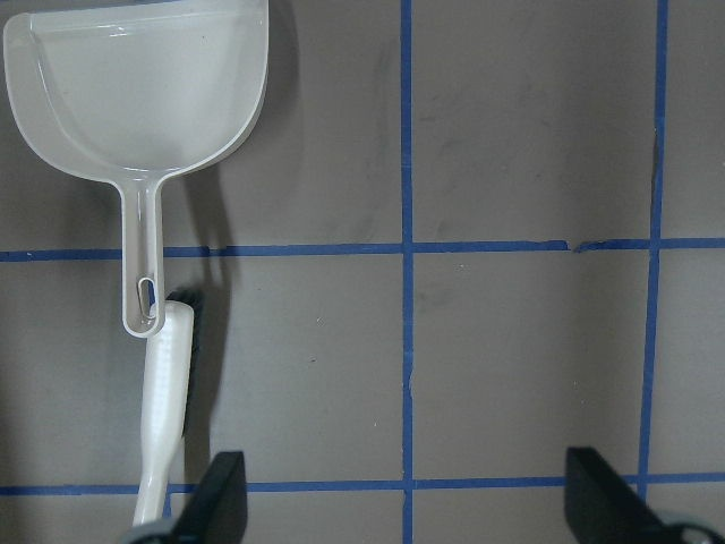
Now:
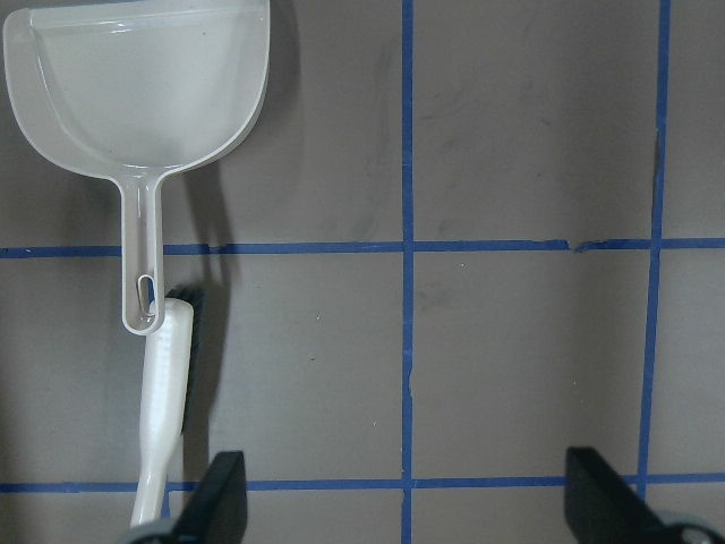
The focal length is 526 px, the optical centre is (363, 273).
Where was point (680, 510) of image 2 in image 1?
[680, 510]
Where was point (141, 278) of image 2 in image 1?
[141, 281]
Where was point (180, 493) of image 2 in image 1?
[181, 495]
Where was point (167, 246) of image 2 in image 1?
[167, 248]
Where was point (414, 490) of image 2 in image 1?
[414, 491]
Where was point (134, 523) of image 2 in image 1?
[136, 523]
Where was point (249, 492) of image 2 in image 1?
[250, 493]
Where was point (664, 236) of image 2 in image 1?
[663, 236]
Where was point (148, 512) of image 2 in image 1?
[150, 513]
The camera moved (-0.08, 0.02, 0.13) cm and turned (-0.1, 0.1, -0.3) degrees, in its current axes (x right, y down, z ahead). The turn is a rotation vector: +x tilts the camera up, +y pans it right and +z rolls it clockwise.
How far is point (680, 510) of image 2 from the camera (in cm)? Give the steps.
Match in image 1: (680, 510)
Lens distortion: small
Corrected for the turn = (680, 510) rotated by (0.1, -0.1, 0.3) degrees = (677, 510)
Disparity in x = 677 − 680 = -3 px, too small to triangulate
Depth by eye ≈ 52.8 cm
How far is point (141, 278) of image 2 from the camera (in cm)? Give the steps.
Match in image 1: (141, 281)
Lens distortion: small
Corrected for the turn = (141, 281) rotated by (0.1, -0.1, 0.3) degrees = (140, 279)
Disparity in x = 140 − 141 = -1 px, too small to triangulate
Depth by eye ≈ 41.5 cm
